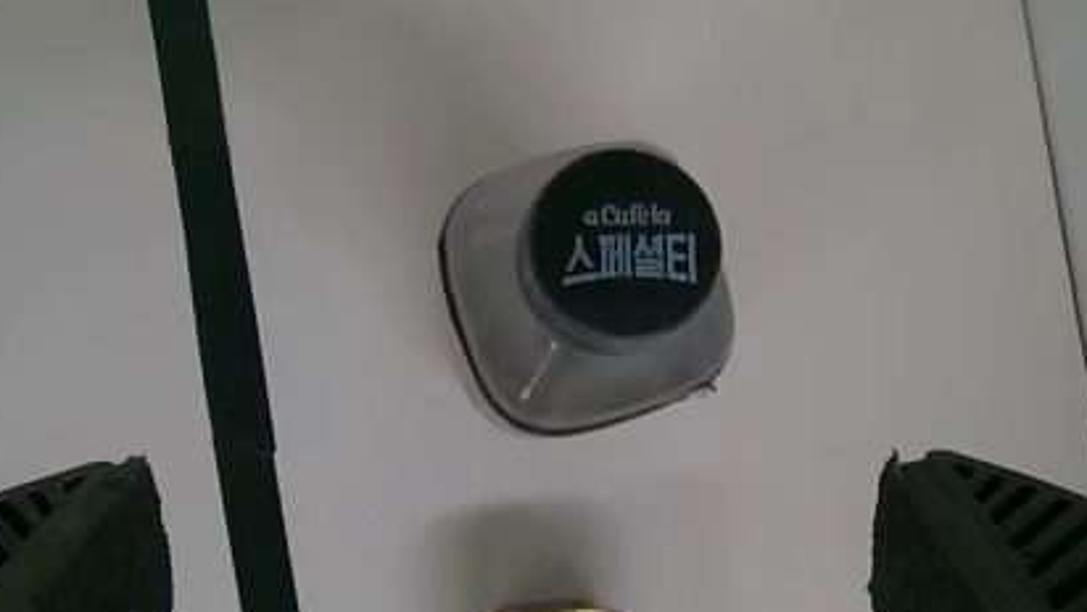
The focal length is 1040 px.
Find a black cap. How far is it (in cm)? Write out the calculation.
Location: (621, 236)
Opposite edges: (526, 244), (721, 244)
Apparent size = 721 - 526 = 195 px
Physical size ≈ 3.9 cm
Depth = focal length × physical size / apparent size = 1040 × 3.9 / 195 = 20.8 cm
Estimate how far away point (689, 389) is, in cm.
25.0
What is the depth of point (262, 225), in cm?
35.2
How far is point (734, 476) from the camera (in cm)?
37.3
